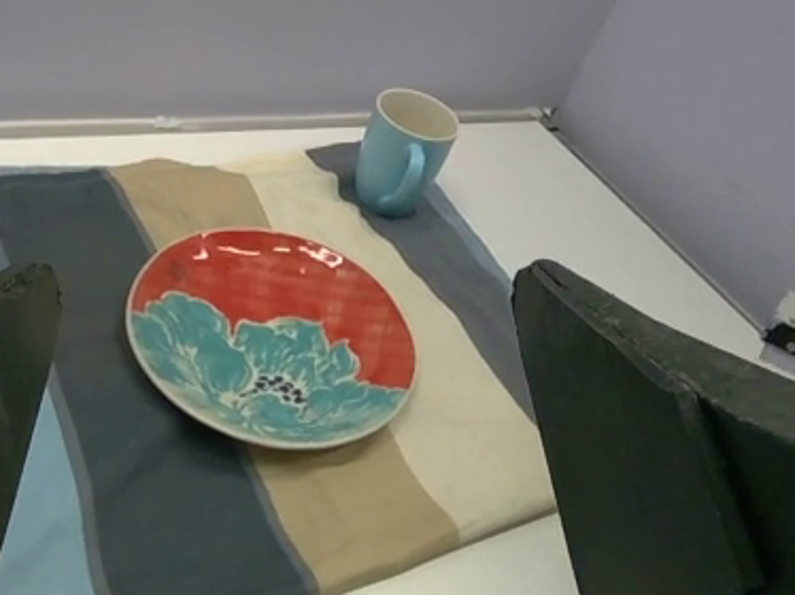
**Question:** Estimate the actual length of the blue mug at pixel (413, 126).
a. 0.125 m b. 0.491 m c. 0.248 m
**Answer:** a

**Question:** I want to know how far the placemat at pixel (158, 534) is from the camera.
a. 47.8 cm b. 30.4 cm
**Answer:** a

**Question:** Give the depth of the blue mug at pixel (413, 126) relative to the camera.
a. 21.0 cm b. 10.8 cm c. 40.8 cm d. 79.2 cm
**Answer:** d

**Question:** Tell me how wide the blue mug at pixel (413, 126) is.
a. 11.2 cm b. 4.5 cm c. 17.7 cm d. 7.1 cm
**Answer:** d

